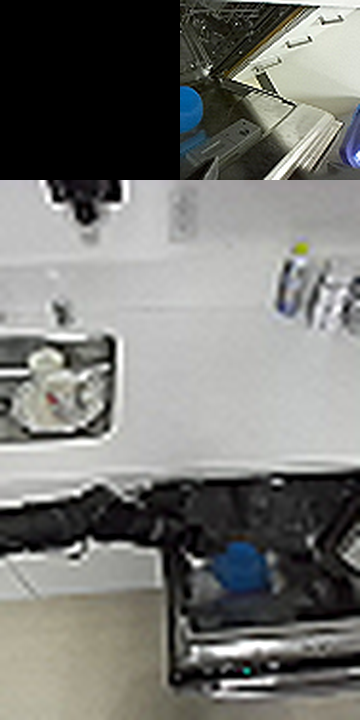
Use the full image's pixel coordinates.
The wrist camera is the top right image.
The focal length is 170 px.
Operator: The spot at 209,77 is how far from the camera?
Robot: 33.3 in
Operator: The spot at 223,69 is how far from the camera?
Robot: 32.8 in
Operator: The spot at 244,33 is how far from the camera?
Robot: 26.7 in
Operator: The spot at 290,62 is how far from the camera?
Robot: 44.2 in
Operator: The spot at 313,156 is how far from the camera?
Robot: 17.6 in
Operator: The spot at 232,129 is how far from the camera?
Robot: 18.1 in
